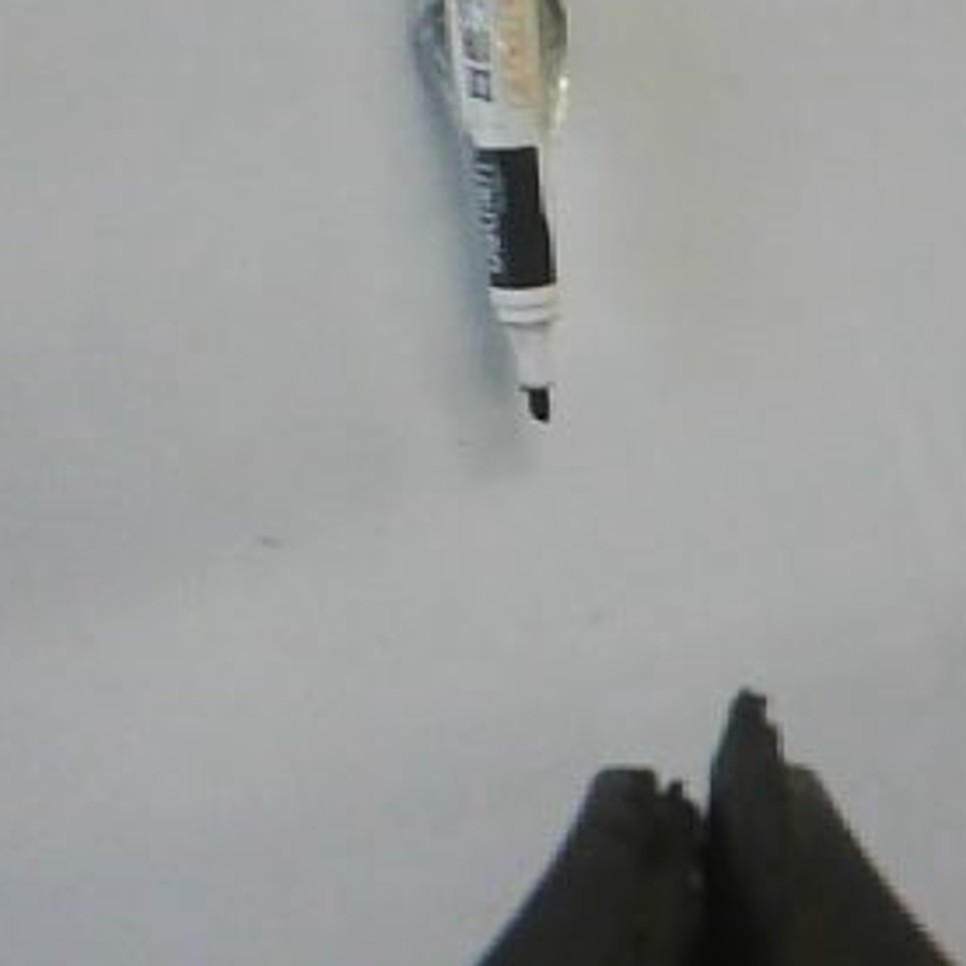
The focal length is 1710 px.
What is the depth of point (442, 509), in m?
0.383
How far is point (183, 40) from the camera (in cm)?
33.7
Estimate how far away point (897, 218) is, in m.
0.383
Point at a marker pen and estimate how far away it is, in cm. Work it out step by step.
Position in the image: (505, 89)
Endpoints: (451, 86), (549, 75)
Size in the image = √((549 - 451)² + (86 - 75)²) = 99 px
Actual size ≈ 1.9 cm
Depth = focal length · actual size / size in the image = 1710 · 1.9 / 99 = 32.8 cm
